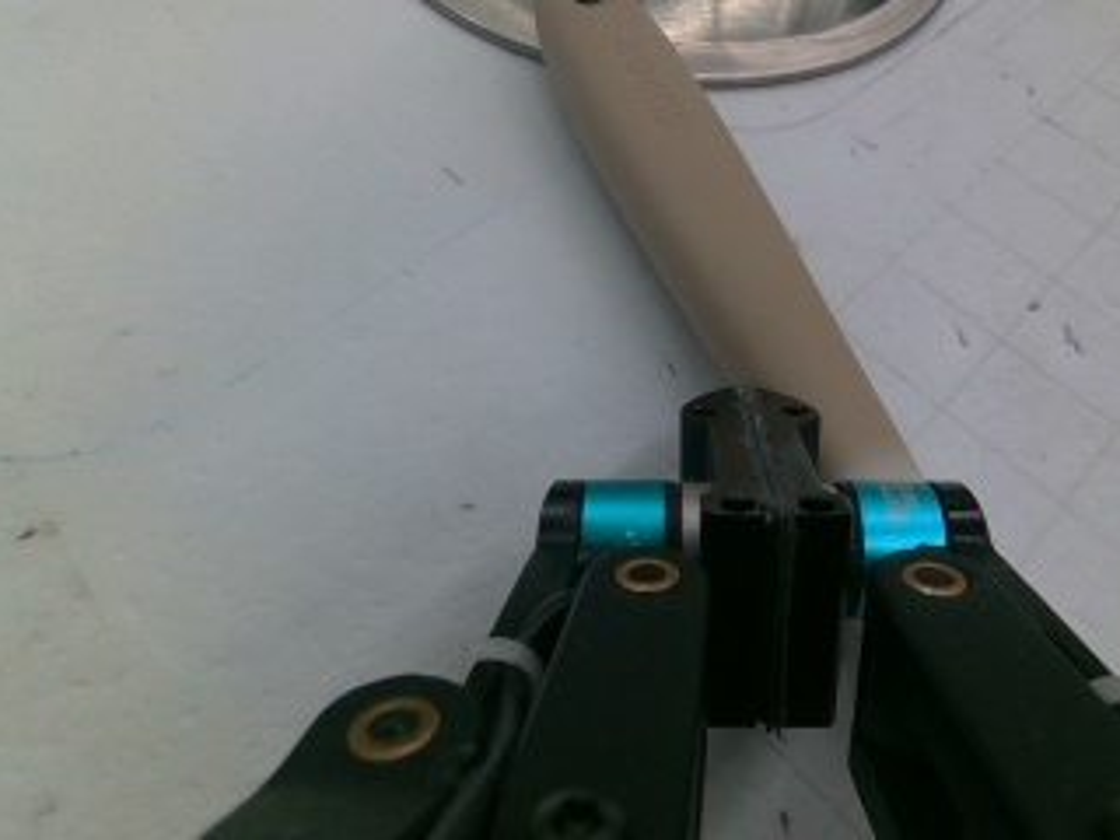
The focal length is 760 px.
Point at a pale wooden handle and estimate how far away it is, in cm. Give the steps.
Position in the image: (677, 176)
Opposite edges: (663, 278), (771, 214)
Size in pixels = √((771 - 663)² + (278 - 214)²) = 126 px
Actual size ≈ 1.7 cm
Depth = focal length × actual size / size in pixels = 760 × 1.7 / 126 = 10.3 cm
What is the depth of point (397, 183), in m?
0.14
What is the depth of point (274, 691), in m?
0.10
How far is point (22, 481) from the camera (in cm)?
10.7
